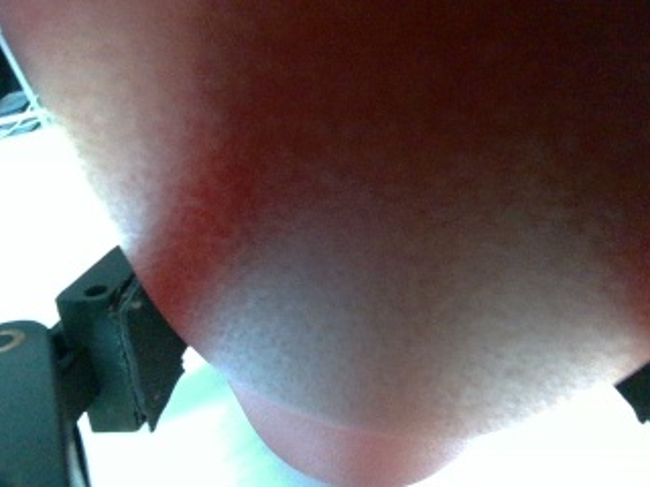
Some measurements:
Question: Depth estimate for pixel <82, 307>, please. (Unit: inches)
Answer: 2.8in

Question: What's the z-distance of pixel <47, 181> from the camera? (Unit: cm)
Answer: 27.9cm

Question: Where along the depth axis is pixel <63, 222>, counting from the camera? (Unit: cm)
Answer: 25.0cm

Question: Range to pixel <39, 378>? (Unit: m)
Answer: 0.061m

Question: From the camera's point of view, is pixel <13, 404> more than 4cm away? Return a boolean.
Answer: true

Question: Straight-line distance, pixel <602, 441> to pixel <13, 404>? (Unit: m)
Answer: 0.161m

